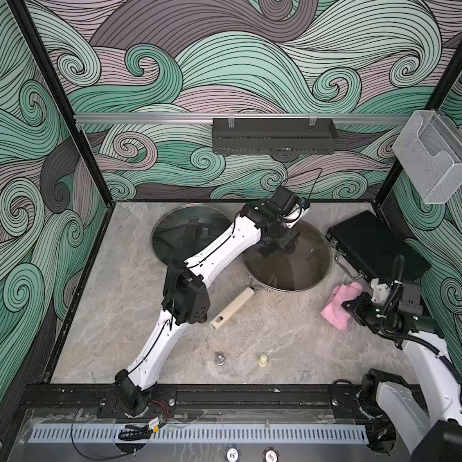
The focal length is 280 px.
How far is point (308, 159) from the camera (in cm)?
112.9
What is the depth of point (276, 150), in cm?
92.3
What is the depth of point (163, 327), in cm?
61.7
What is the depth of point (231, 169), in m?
1.163
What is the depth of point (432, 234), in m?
0.961
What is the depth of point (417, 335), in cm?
54.7
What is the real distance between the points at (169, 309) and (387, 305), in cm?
48.9
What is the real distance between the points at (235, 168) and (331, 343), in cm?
72.0
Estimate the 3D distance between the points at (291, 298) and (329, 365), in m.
0.223
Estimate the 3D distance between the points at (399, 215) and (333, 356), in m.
0.644
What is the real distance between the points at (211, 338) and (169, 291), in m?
0.337
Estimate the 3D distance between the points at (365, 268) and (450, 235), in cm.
26.4
